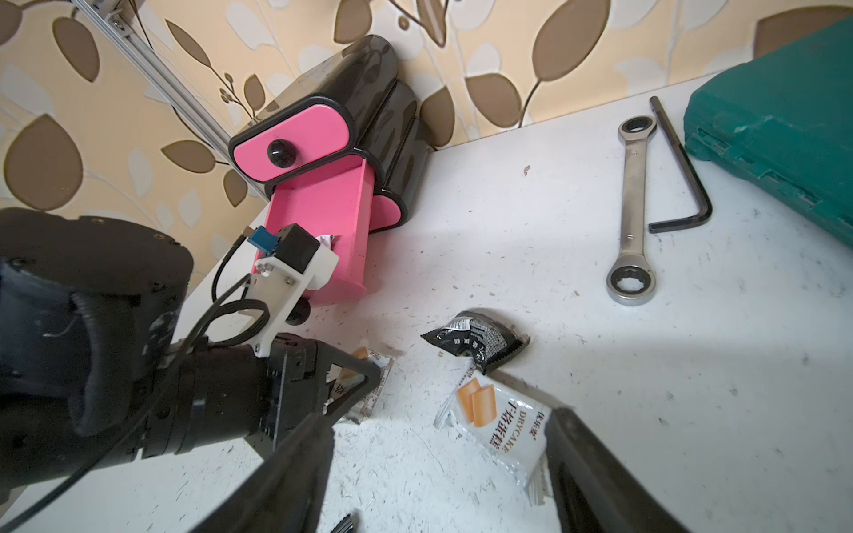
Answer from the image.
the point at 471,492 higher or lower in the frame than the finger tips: lower
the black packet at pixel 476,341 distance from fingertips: 15.4 cm
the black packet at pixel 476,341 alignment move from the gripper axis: 3.4 cm right, 7.6 cm down
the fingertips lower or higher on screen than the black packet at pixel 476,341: lower
